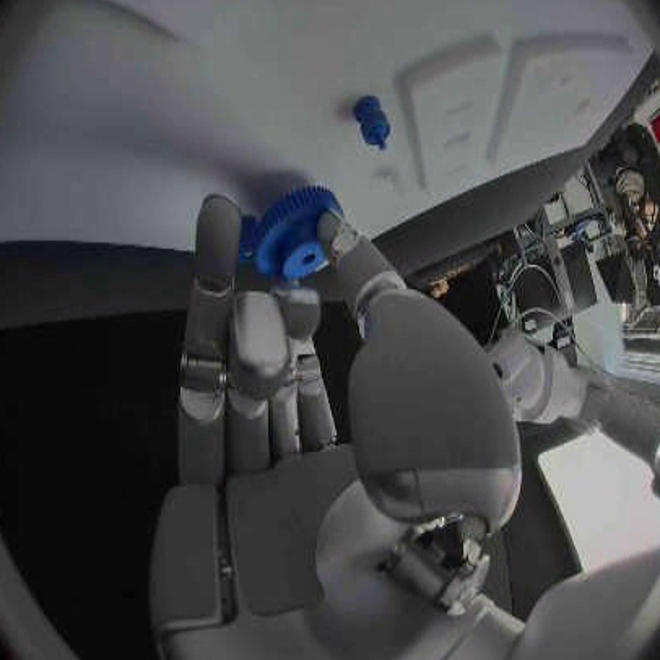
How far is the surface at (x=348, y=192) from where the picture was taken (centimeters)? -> 15.0 centimeters
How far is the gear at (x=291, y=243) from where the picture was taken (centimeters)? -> 11.6 centimeters
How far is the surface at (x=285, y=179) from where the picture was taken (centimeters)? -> 11.7 centimeters
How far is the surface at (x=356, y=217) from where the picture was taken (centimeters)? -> 19.0 centimeters
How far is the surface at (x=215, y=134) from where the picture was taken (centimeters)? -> 7.2 centimeters
